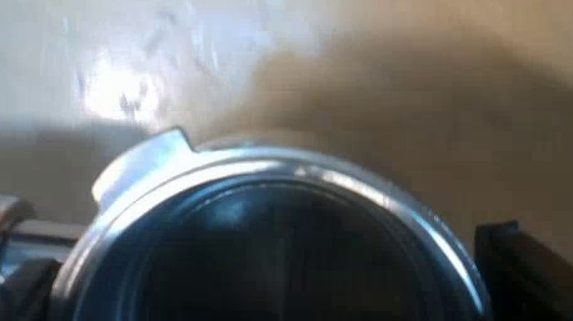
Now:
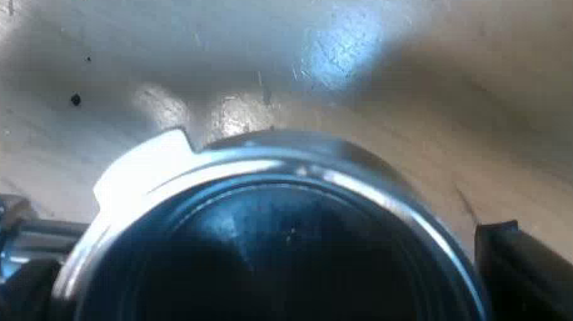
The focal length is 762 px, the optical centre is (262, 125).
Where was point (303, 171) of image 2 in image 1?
moved
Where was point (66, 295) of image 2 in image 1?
moved
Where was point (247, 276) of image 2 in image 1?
moved
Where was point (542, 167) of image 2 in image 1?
out of view
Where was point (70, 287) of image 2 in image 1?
moved
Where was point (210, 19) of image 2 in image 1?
hidden
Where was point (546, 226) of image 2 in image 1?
out of view
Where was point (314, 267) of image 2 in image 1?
moved
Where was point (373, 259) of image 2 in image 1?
on the gripper
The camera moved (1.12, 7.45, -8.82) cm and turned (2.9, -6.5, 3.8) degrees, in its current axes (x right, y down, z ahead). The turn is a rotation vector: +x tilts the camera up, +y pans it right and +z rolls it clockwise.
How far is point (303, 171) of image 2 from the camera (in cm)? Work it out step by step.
Match in image 1: it moved, so can't triangulate
Depth by eye ≈ 10.0 cm
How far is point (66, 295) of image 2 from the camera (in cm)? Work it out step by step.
Match in image 1: it moved, so can't triangulate
Depth by eye ≈ 9.6 cm
